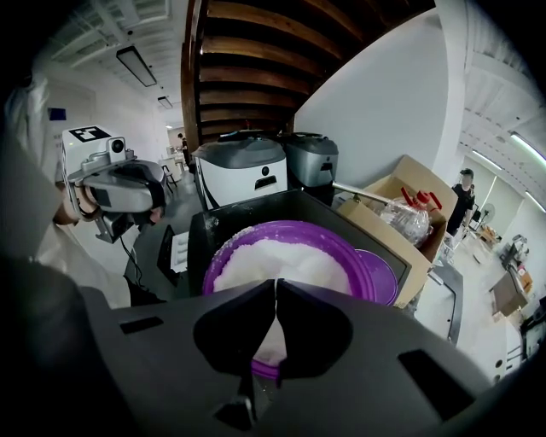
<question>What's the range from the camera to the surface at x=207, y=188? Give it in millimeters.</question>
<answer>736</answer>
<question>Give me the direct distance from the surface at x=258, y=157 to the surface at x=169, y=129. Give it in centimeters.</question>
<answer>480.7</answer>
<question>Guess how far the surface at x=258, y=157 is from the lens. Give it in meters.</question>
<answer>0.636</answer>
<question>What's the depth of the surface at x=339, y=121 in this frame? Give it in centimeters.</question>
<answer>109.8</answer>
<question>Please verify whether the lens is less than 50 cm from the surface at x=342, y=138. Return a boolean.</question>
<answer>False</answer>
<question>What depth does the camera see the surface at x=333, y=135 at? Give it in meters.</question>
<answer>1.236</answer>
